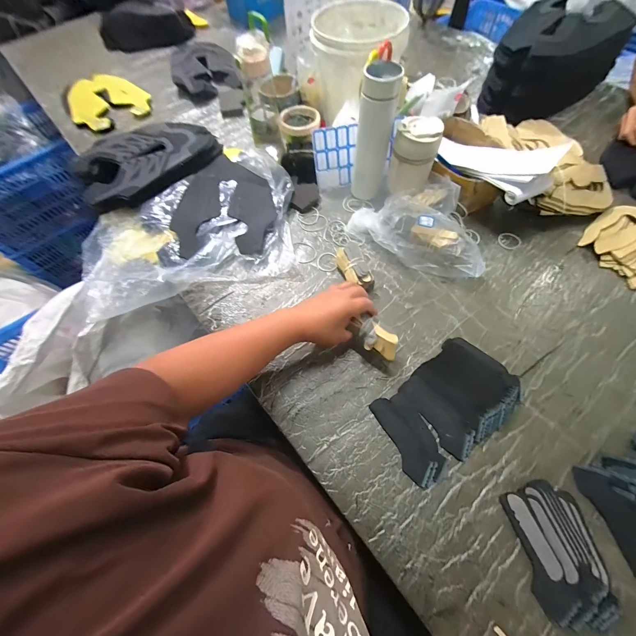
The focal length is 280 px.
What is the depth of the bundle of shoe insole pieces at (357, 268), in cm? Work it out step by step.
Edges: (348, 244), (368, 293)
Actual size ≈ 10.0 cm
Size in pixels = √((368 − 348)² + (293 − 244)²) = 53 px
Distance from the camera = focal length × actual size / size in pixels = 280 × 10.0 / 53 = 52.8 cm
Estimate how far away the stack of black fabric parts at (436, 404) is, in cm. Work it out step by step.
Edges: (403, 471), (517, 376)
Actual size ≈ 22.0 cm
Size in pixels = √((517 − 403)² + (471 − 376)²) = 148 px
Distance from the camera = focal length × actual size / size in pixels = 280 × 22.0 / 148 = 41.6 cm
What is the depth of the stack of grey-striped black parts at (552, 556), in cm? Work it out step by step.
Edges: (532, 480), (598, 631)
Actual size ≈ 19.8 cm
Size in pixels = √((598 − 532)² + (631 − 480)²) = 165 px
Distance from the camera = focal length × actual size / size in pixels = 280 × 19.8 / 165 = 33.6 cm
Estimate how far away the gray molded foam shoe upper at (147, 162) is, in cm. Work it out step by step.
Edges: (84, 200), (206, 128)
Actual size ≈ 32.9 cm
Size in pixels = √((206 − 84)² + (200 − 128)²) = 142 px
Distance from the camera = focal length × actual size / size in pixels = 280 × 32.9 / 142 = 64.9 cm
